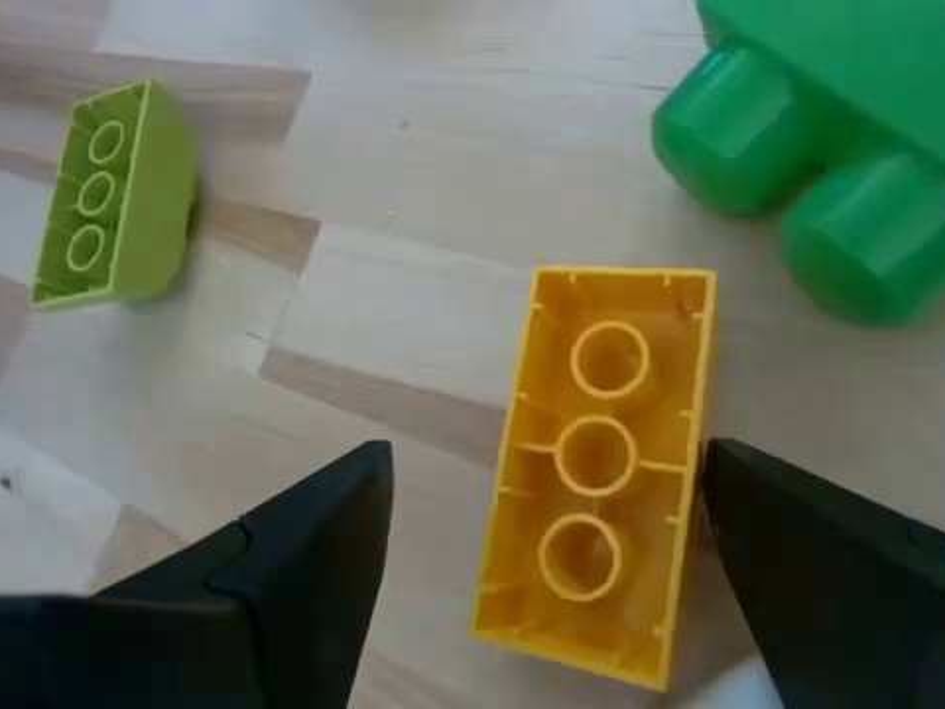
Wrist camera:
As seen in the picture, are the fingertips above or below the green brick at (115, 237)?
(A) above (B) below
(B) below
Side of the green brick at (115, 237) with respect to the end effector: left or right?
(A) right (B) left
(B) left
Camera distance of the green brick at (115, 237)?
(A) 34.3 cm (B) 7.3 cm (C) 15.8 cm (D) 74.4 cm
(C) 15.8 cm
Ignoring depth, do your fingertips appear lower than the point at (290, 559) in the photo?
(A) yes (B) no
(B) no
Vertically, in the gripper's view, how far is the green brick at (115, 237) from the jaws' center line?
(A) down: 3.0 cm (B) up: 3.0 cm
(B) up: 3.0 cm
